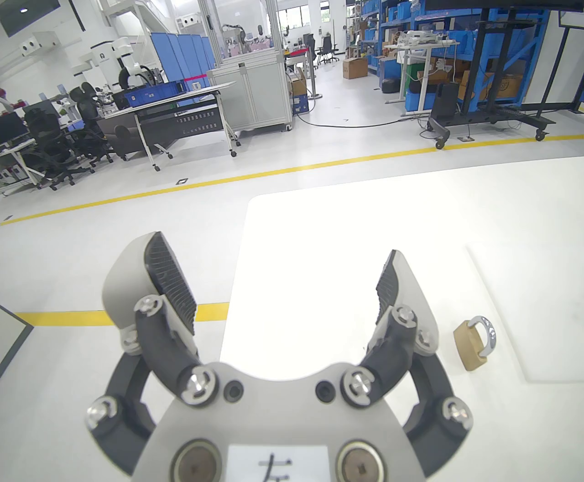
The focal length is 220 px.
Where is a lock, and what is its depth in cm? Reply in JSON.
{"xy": [472, 345], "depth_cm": 21.5}
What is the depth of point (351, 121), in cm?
285.6
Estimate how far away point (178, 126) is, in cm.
264.6
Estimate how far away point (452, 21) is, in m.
2.822
